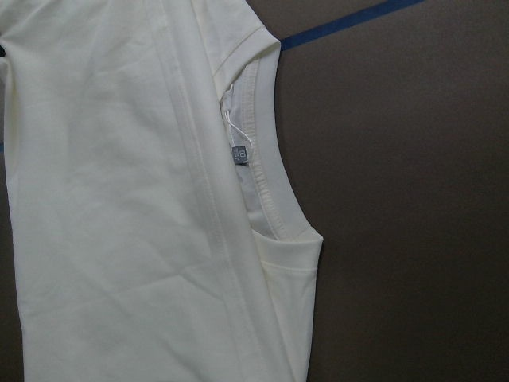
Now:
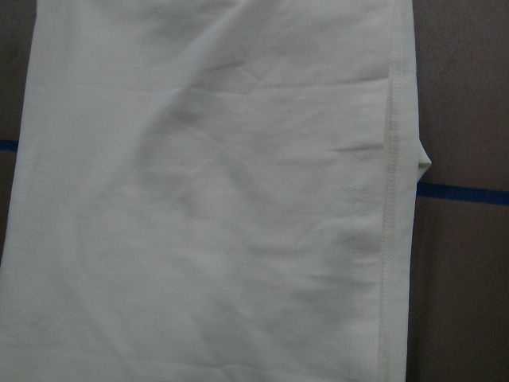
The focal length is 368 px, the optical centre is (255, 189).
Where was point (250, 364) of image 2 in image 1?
[180, 236]
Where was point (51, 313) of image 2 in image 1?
[43, 254]
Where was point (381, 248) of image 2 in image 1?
[250, 105]
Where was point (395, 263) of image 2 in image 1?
[264, 113]
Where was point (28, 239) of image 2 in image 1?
[19, 206]
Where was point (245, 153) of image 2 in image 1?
[140, 78]
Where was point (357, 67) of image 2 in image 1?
out of view
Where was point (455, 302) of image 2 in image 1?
[318, 124]
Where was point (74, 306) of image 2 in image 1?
[56, 242]
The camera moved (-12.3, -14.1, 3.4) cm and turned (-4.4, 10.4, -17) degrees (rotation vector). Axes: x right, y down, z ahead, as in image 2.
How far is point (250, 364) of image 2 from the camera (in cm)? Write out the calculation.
Match in image 1: (180, 236)
Lens distortion: small
Without the rotation = (180, 236) rotated by (4.4, -10.4, 17) degrees = (101, 174)
Disparity in y = 174 − 364 = -190 px
Pixels from centre = 174 − 189 = -15 px
Depth = (focal length × move down − pixels from centre × move ahead) ÷ disparity = (368 × (-14.1) − (-15) × 3.4) ÷ (-190) = (-5188.8 − (-51)) ÷ (-190) = -5137.8 ÷ (-190) = 27.0 cm
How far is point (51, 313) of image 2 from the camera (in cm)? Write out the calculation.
Match in image 1: (43, 254)
Lens distortion: small
Without the rotation = (43, 254) rotated by (4.4, -10.4, 17) degrees = (-63, 149)
Disparity in y = 149 − 313 = -164 px
Pixels from centre = 149 − 189 = -40 px
Depth = (focal length × move down − pixels from centre × move ahead) ÷ disparity = (368 × (-14.1) − (-40) × 3.4) ÷ (-164) = (-5188.8 − (-136)) ÷ (-164) = -5052.8 ÷ (-164) = 30.8 cm
